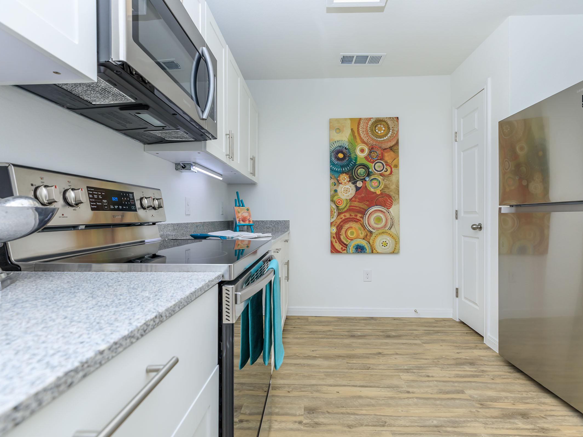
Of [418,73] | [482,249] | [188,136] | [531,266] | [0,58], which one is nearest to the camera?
[0,58]

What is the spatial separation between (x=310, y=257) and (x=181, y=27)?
2.40 m

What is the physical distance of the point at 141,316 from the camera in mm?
488

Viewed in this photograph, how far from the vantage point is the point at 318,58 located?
276 cm

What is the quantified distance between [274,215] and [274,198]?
17cm

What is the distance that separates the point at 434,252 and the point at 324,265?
3.64 ft

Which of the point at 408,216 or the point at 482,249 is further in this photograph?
the point at 408,216

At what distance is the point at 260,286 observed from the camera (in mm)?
1040

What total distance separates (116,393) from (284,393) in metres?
1.54

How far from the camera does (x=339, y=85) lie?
316 centimetres

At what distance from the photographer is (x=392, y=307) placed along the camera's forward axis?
3116 mm

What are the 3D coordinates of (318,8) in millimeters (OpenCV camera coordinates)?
(182, -1417, 2106)

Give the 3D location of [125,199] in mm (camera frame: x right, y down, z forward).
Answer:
(-734, -83, 1401)

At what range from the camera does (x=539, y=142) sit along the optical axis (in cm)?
169

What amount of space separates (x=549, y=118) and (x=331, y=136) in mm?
1813

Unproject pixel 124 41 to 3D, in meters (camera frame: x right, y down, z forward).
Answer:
(-0.44, -0.46, 0.83)

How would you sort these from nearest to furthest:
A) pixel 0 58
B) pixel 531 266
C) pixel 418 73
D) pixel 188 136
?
1. pixel 0 58
2. pixel 188 136
3. pixel 531 266
4. pixel 418 73

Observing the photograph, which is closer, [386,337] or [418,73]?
[386,337]

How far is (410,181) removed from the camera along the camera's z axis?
10.2ft

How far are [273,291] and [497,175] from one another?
1.97 meters

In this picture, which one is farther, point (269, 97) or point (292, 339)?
point (269, 97)

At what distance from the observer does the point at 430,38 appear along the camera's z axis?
2457 mm

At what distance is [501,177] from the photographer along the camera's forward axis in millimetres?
2056
